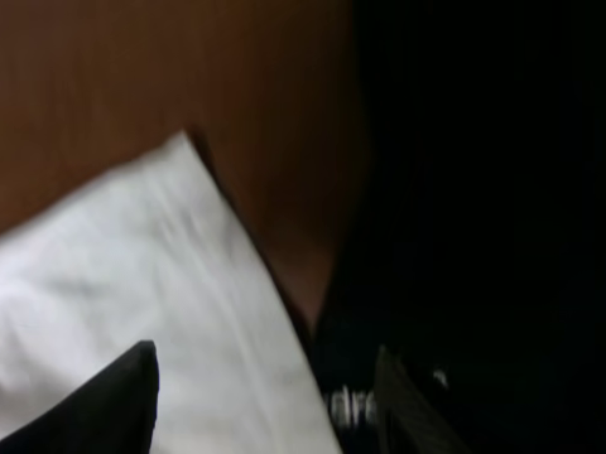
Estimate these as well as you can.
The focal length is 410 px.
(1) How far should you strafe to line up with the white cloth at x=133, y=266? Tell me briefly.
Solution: For the white cloth: 51 mm left.
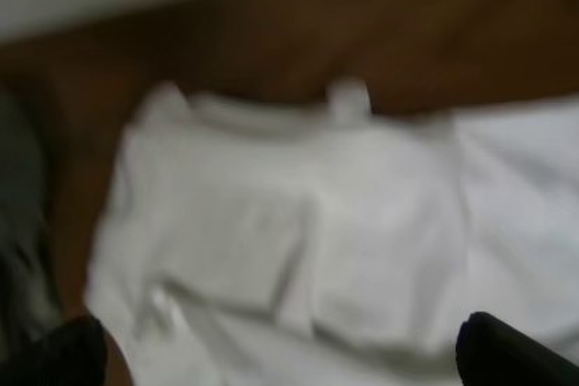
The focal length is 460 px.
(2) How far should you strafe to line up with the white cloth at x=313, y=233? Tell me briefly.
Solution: For the white cloth: 22 mm right.
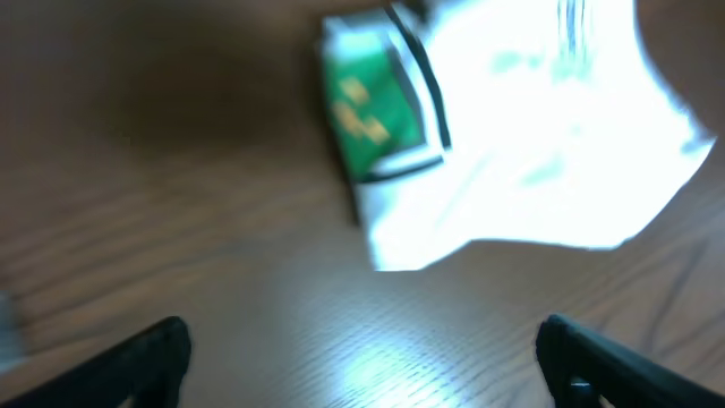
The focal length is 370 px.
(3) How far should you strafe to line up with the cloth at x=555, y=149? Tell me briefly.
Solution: For the cloth at x=555, y=149: 139 mm right.
